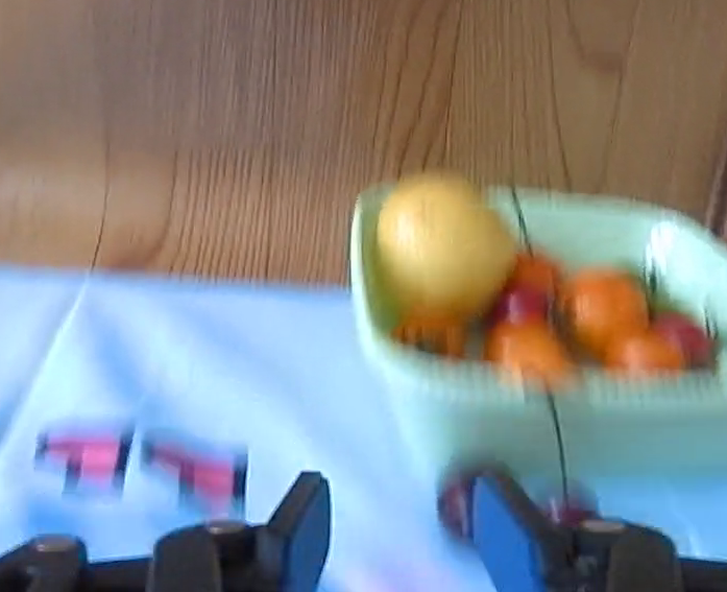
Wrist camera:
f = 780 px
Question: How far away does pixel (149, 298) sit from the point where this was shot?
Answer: 13.9 in.

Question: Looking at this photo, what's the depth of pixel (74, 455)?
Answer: It's about 10.1 in away.

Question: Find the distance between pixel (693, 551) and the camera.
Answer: Around 9.2 in.

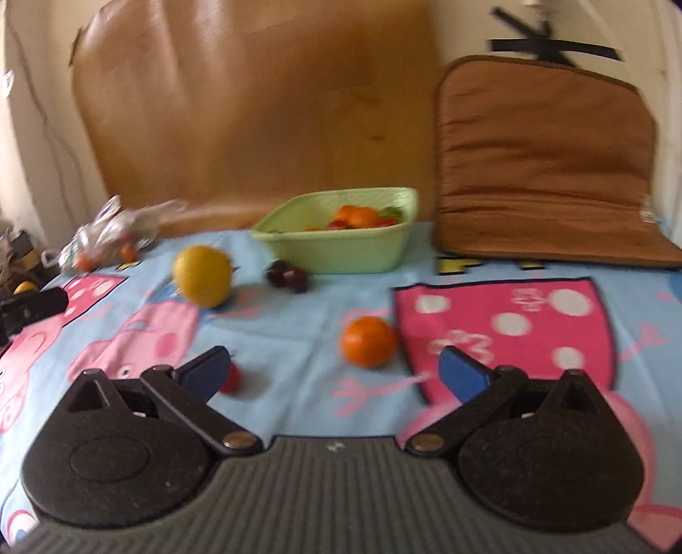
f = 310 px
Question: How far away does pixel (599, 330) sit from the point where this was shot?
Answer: 7.3 in.

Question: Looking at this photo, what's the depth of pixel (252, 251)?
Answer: It's about 16.7 in away.

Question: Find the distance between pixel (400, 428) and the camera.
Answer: Around 6.6 in.

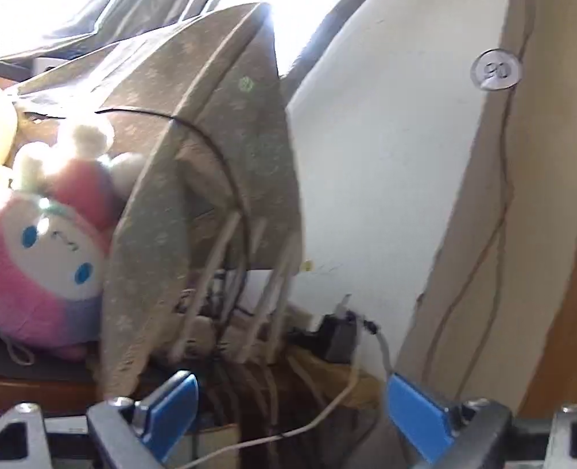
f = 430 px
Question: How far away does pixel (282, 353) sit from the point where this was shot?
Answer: 20.3 in.

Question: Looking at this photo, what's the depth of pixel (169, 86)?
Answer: It's about 17.5 in away.

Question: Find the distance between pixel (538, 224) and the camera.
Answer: Around 23.0 in.

